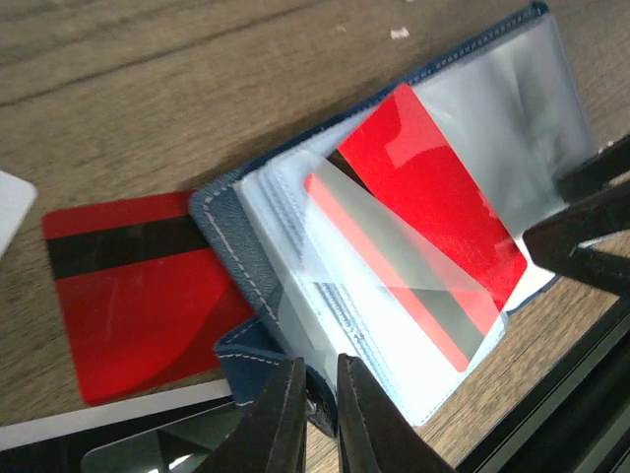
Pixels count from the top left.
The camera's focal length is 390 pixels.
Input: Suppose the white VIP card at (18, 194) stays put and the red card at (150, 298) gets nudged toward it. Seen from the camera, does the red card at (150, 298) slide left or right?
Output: left
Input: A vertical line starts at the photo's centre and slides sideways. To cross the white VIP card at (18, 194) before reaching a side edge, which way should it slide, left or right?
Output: left
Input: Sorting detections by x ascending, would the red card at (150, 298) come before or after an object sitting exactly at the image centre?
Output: before
